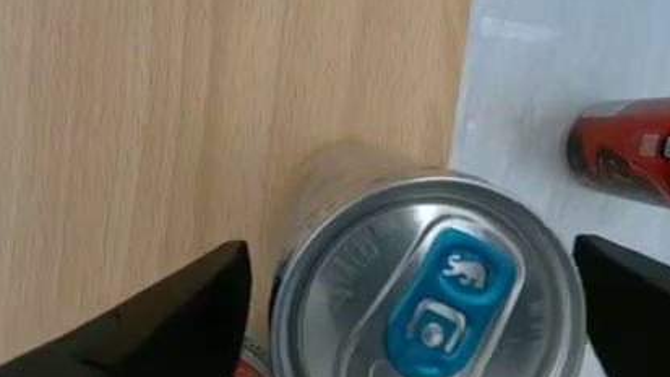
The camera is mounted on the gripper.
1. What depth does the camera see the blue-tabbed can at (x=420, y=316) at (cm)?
8.4 cm
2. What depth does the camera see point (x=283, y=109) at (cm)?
20.9 cm
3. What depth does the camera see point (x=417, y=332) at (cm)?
8.4 cm
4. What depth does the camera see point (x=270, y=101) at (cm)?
20.8 cm
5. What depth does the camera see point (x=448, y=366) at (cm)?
8.5 cm
